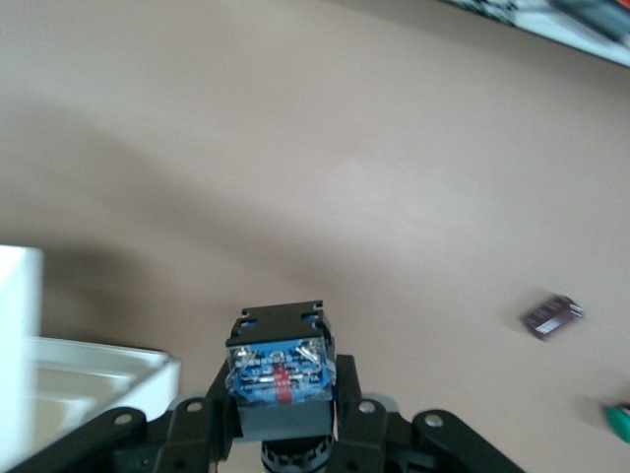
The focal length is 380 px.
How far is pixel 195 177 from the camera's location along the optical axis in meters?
0.473

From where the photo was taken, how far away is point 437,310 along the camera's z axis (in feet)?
1.484

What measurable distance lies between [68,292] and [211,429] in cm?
48.8

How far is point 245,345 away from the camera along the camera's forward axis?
131mm

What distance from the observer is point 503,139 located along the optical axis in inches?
17.16

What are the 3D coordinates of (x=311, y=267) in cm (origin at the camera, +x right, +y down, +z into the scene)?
(-0.7, 3.6, 46.4)

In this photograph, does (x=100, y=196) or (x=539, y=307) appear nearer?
(x=539, y=307)

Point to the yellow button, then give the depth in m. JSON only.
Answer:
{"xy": [280, 372], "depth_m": 0.130}

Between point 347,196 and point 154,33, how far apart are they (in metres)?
0.316

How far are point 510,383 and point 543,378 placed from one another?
0.039 meters

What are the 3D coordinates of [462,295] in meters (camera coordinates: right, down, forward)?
(0.171, 0.067, 0.449)

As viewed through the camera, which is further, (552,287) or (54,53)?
(54,53)

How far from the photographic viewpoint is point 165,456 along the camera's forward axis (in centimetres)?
9.0

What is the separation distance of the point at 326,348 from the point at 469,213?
36.1 centimetres

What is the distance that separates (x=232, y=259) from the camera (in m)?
0.473

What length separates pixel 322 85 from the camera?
45.3cm

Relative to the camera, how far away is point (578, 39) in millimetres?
412

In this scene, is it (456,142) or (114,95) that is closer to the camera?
(456,142)
